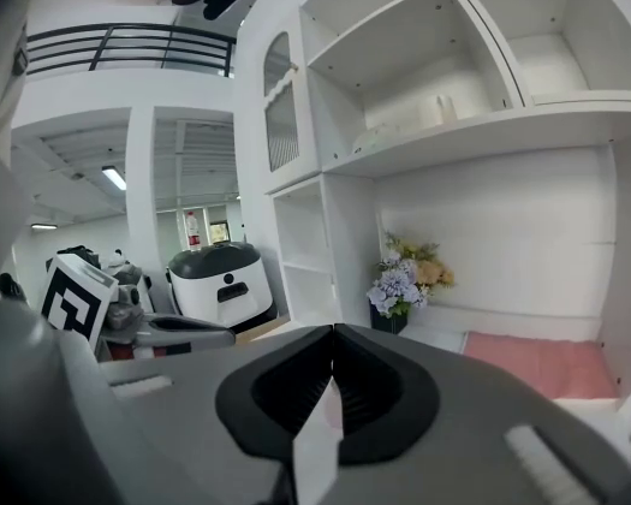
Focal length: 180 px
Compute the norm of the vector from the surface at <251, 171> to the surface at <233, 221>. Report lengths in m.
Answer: 3.746m
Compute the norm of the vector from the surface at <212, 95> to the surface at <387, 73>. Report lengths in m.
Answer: 1.753m
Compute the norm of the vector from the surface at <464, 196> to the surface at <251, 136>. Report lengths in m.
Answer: 1.360m
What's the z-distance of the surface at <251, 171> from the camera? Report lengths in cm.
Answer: 124.5cm
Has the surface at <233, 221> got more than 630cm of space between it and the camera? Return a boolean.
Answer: false
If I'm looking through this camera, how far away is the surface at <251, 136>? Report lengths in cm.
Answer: 115.6cm
